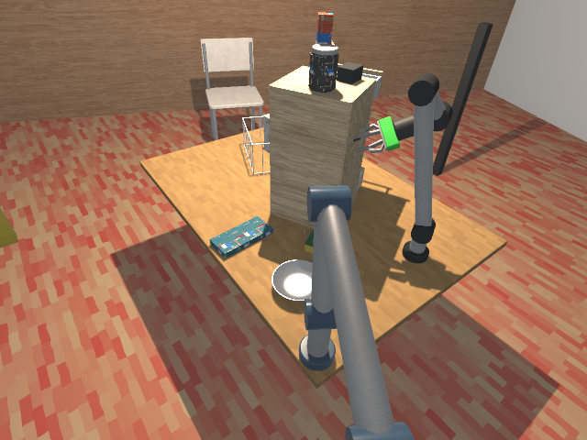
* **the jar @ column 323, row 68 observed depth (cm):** 106.8
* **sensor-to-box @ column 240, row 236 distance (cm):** 132.1
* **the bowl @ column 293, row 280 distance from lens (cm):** 119.6
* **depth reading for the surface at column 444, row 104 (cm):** 109.2
